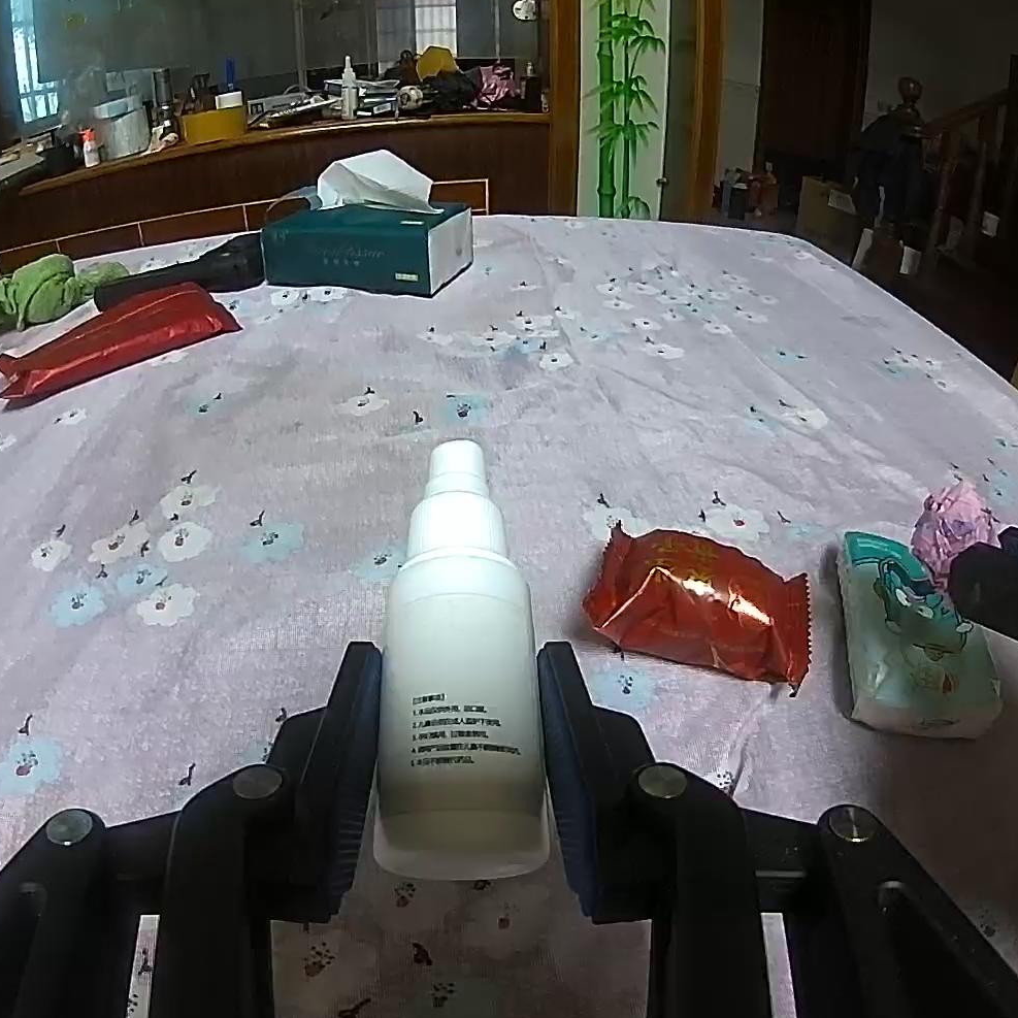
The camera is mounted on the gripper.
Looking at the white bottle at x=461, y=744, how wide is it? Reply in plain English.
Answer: The white bottle at x=461, y=744 is approximately 2.7 centimeters in width.
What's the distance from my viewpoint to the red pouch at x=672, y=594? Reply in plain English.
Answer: From the lens, the red pouch at x=672, y=594 is about 17.0 centimeters away.
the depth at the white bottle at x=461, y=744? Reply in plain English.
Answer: The camera depth at the white bottle at x=461, y=744 is 9.6 centimeters.
